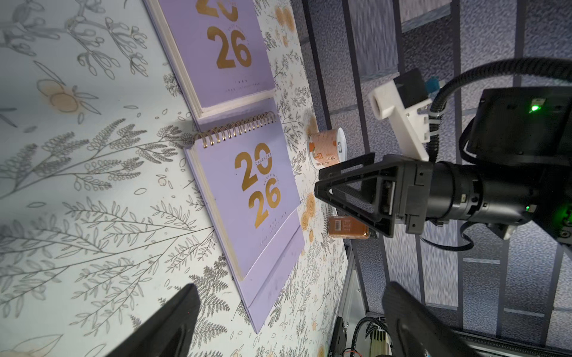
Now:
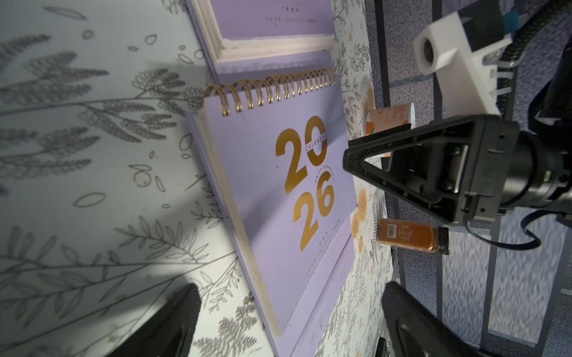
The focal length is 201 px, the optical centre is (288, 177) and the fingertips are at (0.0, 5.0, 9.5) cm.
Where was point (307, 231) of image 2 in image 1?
[259, 216]
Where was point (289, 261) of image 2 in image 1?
[247, 234]
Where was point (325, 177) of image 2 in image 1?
[272, 182]
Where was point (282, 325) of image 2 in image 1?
[243, 273]
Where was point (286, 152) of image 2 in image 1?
[242, 166]
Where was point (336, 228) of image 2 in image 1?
[284, 218]
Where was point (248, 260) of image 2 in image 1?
[221, 232]
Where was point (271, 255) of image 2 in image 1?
[234, 228]
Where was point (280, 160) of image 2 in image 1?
[237, 171]
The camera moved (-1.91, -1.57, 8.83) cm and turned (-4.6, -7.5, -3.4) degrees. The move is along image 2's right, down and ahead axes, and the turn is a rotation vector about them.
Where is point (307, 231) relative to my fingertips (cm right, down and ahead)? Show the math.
Match in image 1: (259, 216)
Lens distortion: small
With the camera's turn undone = (259, 216) rotated by (4.6, 7.5, 3.4) degrees = (284, 198)
Disparity in y = 198 − 231 = -33 px
Pixels from centre = 198 − 177 = 21 px
Depth = (focal length × move down − pixels from centre × move ahead) ÷ disparity = (201 × (-1.57) − 21 × 8.83) ÷ (-33) = (-315.57 − 185.43) ÷ (-33) = -501 ÷ (-33) = 15.2 cm
Right of the camera ≈ 1.4 cm
Down from the camera ≈ 3.9 cm
Offset = (right, down, depth) − fingertips = (1.4, 3.9, 15.2) − (0.0, 5.0, 9.5) = (1.4, -1.1, 5.7) cm
Between the fingers? no
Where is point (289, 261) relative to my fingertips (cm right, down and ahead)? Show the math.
Match in image 1: (247, 234)
Lens distortion: small
With the camera's turn undone = (247, 234) rotated by (4.6, 7.5, 3.4) degrees = (272, 214)
Disparity in y = 214 − 261 = -47 px
Pixels from centre = 214 − 177 = 37 px
Depth = (focal length × move down − pixels from centre × move ahead) ÷ disparity = (201 × (-1.57) − 37 × 8.83) ÷ (-47) = (-315.57 − 326.71) ÷ (-47) = -642.28 ÷ (-47) = 13.7 cm
Right of the camera ≈ 0.0 cm
Down from the camera ≈ 5.4 cm
Offset = (right, down, depth) − fingertips = (0.0, 5.4, 13.7) − (0.0, 5.0, 9.5) = (0.0, 0.4, 4.2) cm
Between the fingers? no
